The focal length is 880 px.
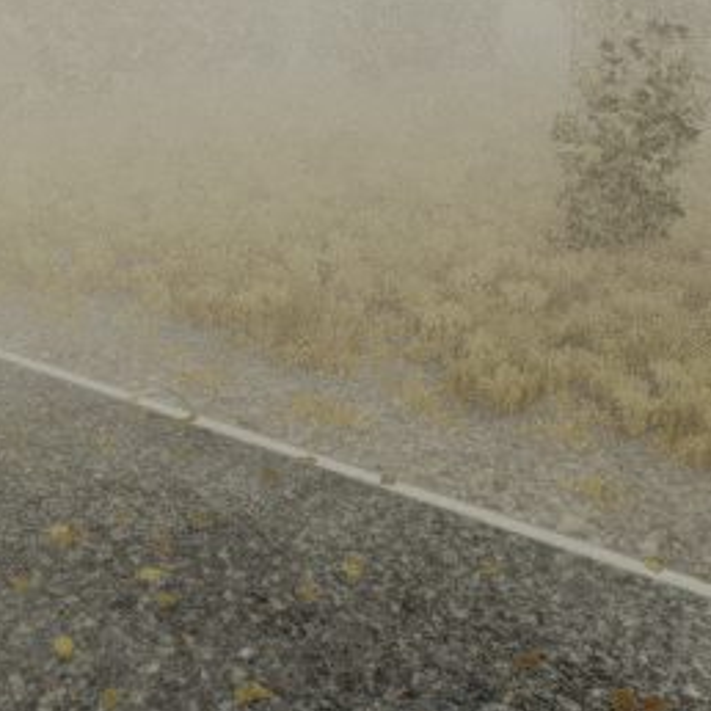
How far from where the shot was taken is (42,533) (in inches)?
242

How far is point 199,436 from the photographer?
7528mm

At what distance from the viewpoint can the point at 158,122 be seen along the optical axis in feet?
62.9

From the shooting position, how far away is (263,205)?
533 inches

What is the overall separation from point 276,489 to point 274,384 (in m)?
2.07

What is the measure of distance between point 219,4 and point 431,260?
55.7ft

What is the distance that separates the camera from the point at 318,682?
202 inches

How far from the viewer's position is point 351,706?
5.00 m

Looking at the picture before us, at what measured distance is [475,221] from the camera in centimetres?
1378

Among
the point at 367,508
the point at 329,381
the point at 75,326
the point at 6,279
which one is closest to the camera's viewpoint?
the point at 367,508

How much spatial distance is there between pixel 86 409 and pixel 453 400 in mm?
3349

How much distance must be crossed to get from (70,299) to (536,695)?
23.8 ft

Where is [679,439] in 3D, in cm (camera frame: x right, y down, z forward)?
(267, 65, 799)

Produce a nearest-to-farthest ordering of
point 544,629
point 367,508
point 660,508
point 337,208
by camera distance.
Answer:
point 544,629, point 367,508, point 660,508, point 337,208

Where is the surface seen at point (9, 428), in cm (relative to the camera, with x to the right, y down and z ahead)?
(-298, 61, 737)

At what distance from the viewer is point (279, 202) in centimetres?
1450

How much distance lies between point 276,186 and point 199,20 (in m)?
13.9

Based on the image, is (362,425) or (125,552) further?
(362,425)

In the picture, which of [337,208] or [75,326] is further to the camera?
[337,208]

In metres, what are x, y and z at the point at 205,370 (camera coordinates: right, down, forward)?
(-1.51, 0.12, 8.68)

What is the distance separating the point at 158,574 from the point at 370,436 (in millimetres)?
2681

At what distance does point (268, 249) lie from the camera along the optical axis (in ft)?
39.4
